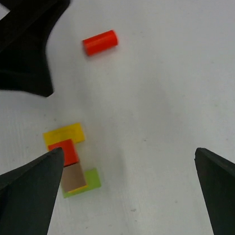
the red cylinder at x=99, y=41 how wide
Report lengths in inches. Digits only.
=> 0.9
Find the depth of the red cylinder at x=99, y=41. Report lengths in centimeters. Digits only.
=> 32.5
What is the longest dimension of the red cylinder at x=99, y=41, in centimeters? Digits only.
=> 5.3
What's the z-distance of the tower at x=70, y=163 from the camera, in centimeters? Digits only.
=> 22.4
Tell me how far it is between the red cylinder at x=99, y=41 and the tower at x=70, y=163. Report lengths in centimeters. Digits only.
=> 18.9
